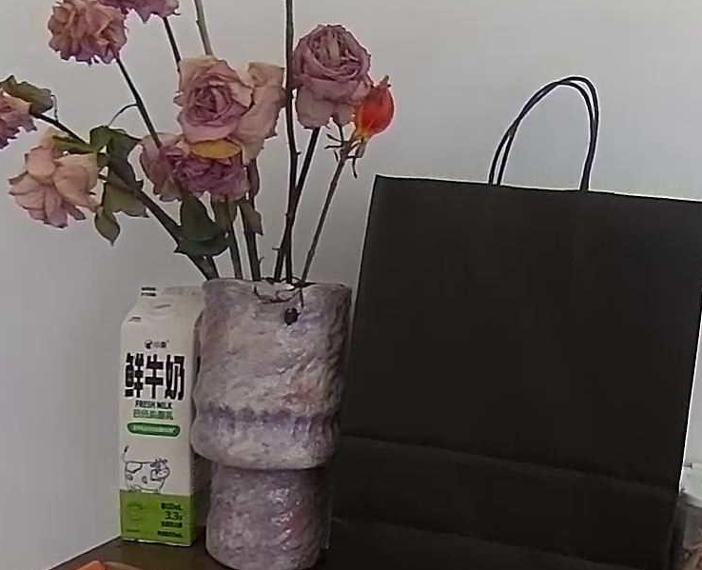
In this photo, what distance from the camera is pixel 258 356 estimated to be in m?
0.553

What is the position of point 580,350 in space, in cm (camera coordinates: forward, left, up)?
(48.0, -16.1, -4.3)

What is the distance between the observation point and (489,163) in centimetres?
61.7

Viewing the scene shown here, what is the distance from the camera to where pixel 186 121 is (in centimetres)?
48.2

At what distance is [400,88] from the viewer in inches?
25.73

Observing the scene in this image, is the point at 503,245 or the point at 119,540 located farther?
the point at 119,540

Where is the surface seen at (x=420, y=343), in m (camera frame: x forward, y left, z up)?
(0.525, -0.052, -0.043)

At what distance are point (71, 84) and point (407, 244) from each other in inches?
20.47

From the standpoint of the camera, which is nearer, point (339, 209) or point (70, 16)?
point (70, 16)

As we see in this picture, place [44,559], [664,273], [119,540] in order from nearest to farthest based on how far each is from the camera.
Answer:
[664,273] → [119,540] → [44,559]

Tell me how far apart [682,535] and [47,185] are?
54.1 centimetres

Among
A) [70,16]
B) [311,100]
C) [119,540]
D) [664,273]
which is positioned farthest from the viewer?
[119,540]

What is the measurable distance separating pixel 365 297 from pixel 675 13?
1.259ft

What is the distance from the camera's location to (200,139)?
0.480m

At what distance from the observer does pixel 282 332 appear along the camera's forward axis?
554 mm

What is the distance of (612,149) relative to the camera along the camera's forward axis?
1.912 feet

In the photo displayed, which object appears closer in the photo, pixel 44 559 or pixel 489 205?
pixel 489 205

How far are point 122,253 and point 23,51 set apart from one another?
0.354 metres

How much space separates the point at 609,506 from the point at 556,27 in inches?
16.71

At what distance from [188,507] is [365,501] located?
0.187m

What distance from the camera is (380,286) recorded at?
540 mm

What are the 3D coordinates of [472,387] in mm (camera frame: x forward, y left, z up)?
(508, -88, -74)

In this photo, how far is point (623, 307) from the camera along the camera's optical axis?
0.468 m
